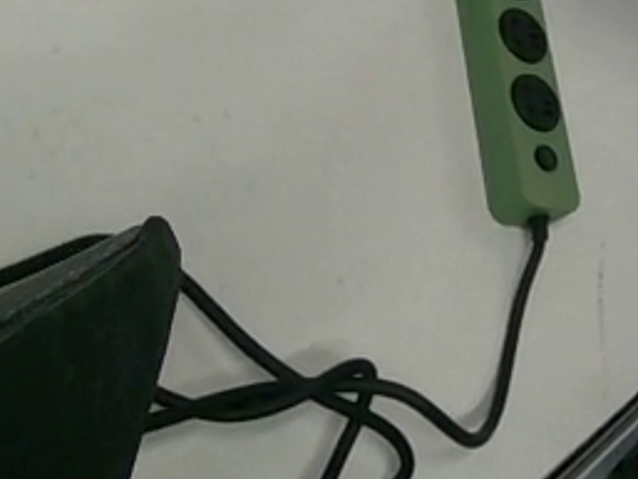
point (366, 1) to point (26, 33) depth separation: 11.0 centimeters
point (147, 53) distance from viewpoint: 46.3 centimeters
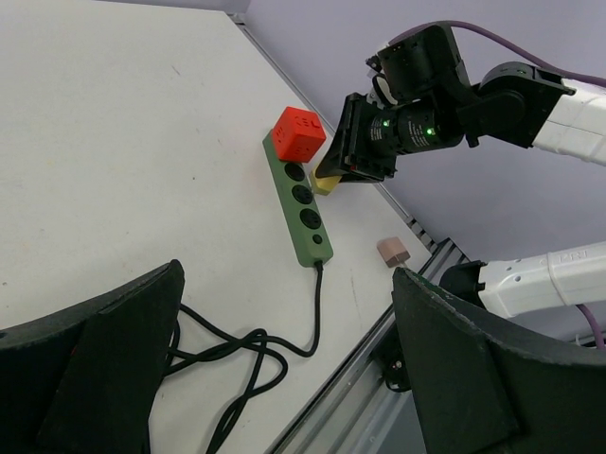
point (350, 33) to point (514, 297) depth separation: 31.8 centimeters
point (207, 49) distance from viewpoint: 70.7 centimeters
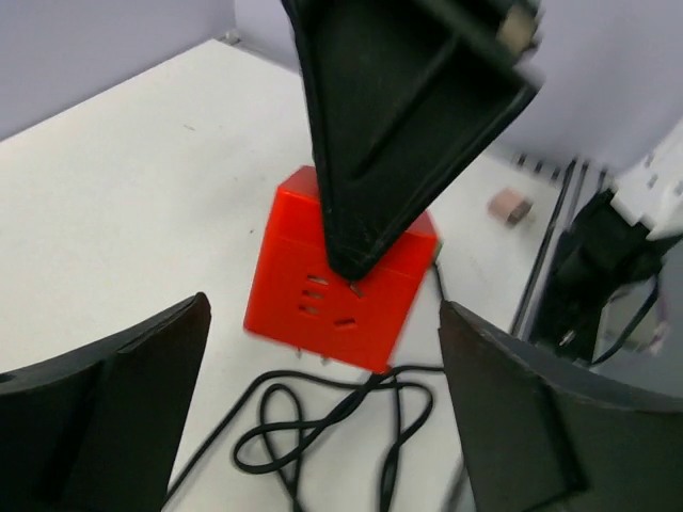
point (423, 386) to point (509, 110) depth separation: 30.9 centimeters
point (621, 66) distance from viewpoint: 57.5 centimeters
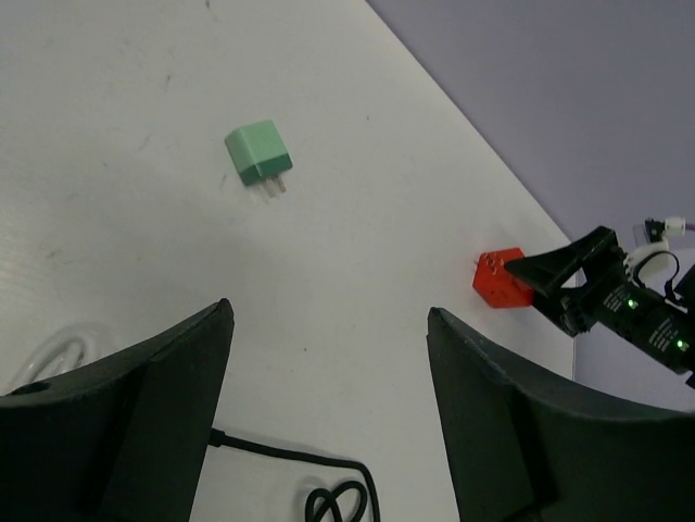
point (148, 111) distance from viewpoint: 31.5 centimeters
